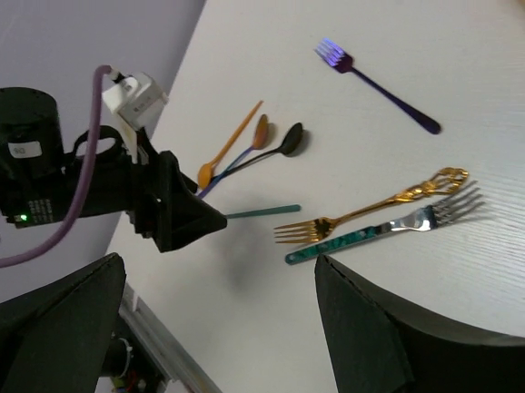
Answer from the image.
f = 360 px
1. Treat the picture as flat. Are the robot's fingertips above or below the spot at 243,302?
The robot's fingertips appear above the spot at 243,302 in the picture.
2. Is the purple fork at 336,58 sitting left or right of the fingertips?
Right, judging by the image.
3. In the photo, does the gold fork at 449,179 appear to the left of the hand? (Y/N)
N.
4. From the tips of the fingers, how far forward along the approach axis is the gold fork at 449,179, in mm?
Roughly 155 millimeters.
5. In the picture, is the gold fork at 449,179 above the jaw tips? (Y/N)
Y.
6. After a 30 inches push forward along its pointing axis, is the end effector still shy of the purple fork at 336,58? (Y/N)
N.
